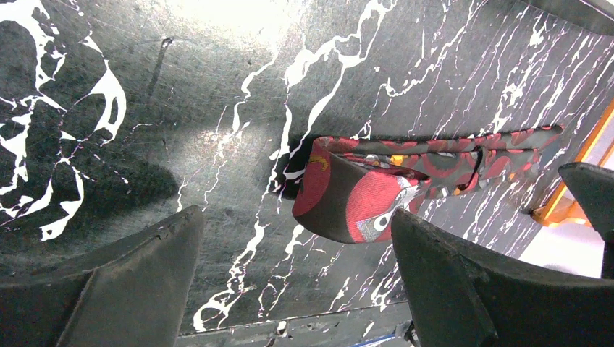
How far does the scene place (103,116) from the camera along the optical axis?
12.3cm

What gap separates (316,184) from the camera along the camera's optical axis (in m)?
0.17

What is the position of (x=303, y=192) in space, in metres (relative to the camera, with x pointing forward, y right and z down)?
(0.177, 0.001, 0.009)

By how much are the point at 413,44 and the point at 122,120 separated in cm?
17.4

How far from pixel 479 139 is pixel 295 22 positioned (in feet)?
0.79

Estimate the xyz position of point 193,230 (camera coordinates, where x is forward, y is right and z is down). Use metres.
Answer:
(0.135, -0.046, 0.024)

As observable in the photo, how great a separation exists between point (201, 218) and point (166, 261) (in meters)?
0.04

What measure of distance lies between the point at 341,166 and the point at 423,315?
0.260 ft

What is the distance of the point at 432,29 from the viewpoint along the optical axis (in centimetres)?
20.3

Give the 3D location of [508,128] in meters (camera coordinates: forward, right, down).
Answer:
(0.340, 0.228, -0.053)

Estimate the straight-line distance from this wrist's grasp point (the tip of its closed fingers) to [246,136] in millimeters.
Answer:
49

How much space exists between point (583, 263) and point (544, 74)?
0.53 m

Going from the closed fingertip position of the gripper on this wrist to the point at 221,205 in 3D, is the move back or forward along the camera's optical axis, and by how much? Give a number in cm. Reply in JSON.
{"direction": "forward", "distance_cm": 2.6}

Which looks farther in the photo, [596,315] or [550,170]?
[550,170]

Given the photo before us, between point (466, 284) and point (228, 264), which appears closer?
point (466, 284)

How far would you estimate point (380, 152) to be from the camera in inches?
8.60

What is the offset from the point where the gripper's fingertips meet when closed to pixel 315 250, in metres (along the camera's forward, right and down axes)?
(0.097, 0.013, 0.040)

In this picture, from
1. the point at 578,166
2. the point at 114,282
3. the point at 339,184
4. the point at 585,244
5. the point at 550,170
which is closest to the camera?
the point at 114,282

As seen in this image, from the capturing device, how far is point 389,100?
212mm

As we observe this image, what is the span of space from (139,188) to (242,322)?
145mm

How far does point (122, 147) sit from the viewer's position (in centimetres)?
13.3

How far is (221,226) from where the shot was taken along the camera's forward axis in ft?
0.60

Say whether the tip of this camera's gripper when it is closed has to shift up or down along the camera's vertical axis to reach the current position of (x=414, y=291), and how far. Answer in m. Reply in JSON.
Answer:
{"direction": "down", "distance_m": 0.026}

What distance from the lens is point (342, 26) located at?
0.541ft

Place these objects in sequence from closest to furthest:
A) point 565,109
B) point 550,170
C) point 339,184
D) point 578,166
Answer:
point 339,184 < point 578,166 < point 565,109 < point 550,170

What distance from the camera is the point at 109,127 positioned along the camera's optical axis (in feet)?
0.41
